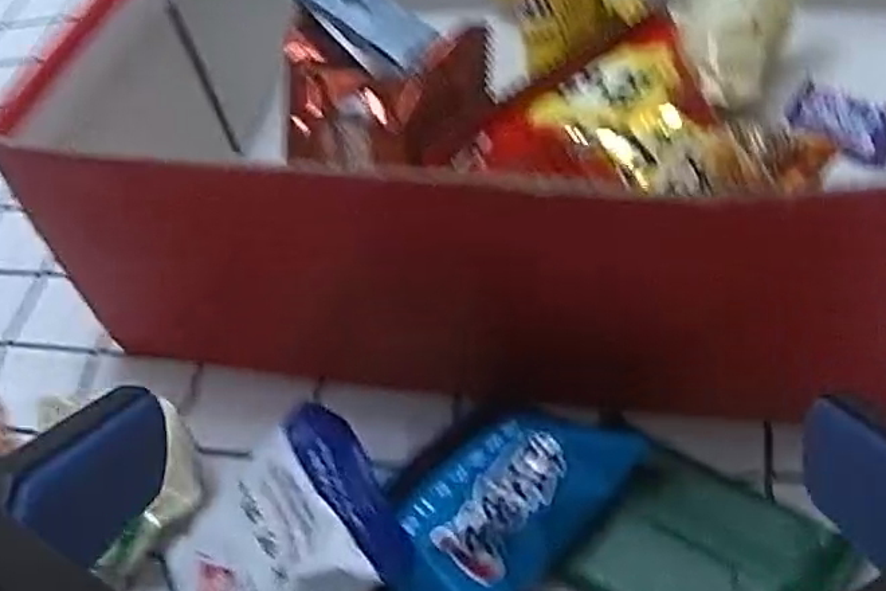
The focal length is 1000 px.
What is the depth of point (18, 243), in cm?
41.1
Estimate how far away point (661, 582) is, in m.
0.244
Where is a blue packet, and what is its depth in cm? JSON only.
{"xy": [491, 519], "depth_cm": 23.8}
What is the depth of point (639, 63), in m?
0.320
